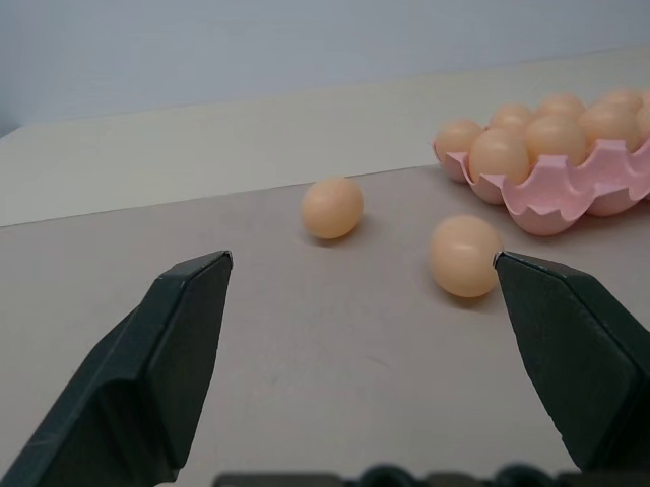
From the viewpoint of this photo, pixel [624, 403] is 6 cm away.
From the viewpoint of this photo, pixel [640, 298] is 19 cm away.
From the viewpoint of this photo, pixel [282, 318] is 21 cm away.
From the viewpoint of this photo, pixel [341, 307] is 21 cm away.
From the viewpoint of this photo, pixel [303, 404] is 16 cm away.
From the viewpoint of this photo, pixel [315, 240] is 27 cm away.
